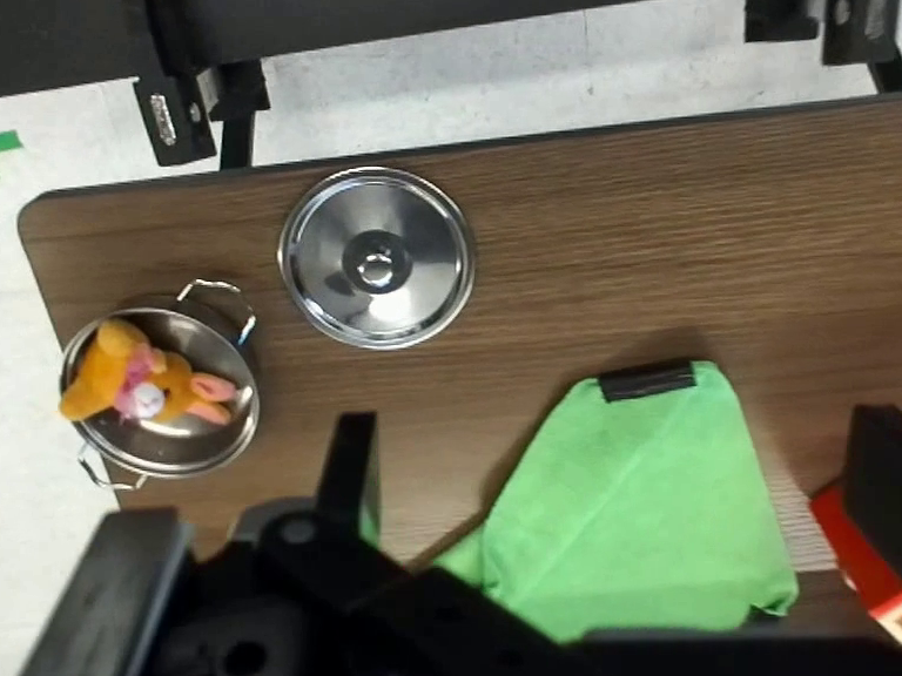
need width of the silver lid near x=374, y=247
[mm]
~93mm
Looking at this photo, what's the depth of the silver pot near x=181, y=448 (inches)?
~17.9in
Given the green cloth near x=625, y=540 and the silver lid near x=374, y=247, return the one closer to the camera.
The silver lid
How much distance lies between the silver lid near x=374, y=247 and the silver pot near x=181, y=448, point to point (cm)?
~15.3cm
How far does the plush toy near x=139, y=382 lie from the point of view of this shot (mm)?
~407mm
